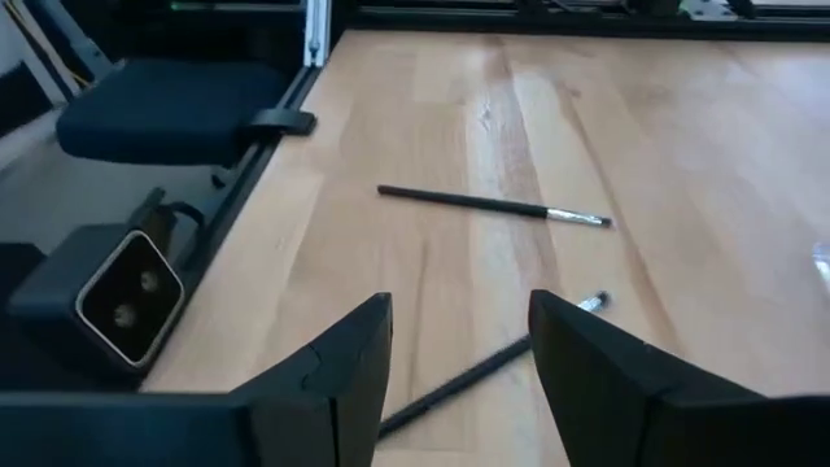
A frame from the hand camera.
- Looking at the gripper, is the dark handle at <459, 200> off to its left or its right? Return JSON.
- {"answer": "right"}
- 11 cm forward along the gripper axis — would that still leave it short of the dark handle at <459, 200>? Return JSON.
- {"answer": true}
